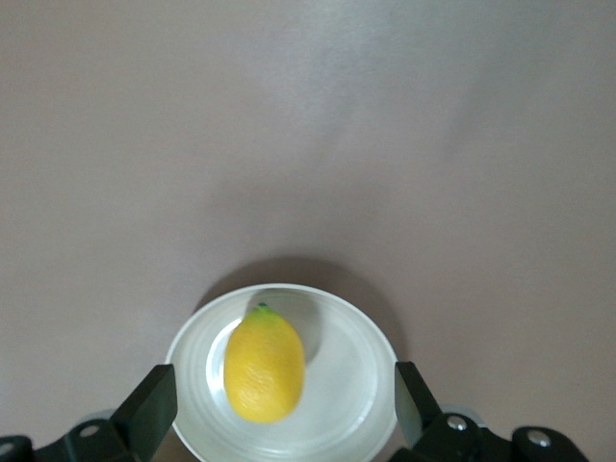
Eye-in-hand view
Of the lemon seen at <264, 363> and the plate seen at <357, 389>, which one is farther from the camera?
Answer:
the plate
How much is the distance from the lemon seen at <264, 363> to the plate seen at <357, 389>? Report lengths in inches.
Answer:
around 4.0 in
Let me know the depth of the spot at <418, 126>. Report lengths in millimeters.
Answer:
around 279 mm
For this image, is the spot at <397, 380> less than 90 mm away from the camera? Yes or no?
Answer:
no
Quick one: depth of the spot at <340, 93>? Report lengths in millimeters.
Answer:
around 274 mm
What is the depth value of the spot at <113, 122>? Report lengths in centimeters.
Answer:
around 28.0 cm
